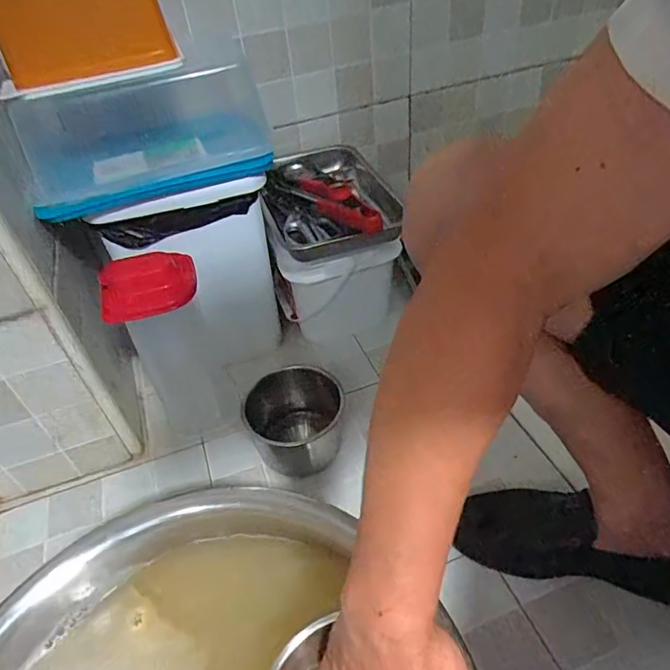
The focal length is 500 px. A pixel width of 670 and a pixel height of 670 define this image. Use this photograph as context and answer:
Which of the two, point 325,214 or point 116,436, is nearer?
point 116,436

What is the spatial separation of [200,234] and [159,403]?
0.323 m

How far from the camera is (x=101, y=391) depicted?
2.173ft

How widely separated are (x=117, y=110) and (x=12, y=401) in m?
0.378

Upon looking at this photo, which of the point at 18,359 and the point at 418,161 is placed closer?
the point at 18,359

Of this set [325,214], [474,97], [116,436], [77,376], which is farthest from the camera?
[474,97]

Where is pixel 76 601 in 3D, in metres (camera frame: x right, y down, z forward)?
(-0.259, 0.267, 0.504)

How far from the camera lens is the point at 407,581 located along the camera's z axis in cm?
30.4

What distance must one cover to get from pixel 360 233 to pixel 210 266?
0.232m

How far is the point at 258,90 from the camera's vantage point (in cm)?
82.9

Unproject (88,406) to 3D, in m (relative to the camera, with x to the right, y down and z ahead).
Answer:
(-0.325, 0.094, 0.664)

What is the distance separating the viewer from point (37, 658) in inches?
18.78

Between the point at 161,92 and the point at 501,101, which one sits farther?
the point at 501,101

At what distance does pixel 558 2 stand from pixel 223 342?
0.888 meters

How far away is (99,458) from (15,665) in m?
0.288

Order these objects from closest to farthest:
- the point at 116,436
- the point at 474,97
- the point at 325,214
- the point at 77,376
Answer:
the point at 77,376 → the point at 116,436 → the point at 325,214 → the point at 474,97

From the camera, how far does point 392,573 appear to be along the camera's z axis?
0.305 meters

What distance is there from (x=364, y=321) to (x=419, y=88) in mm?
476

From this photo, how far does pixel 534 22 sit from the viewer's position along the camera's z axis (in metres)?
0.948

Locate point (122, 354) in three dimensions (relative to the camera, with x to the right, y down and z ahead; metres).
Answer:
(-0.335, 0.031, 0.792)

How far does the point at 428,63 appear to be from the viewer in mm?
955

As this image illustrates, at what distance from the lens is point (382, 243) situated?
2.573 ft

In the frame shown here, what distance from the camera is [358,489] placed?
71.1 centimetres
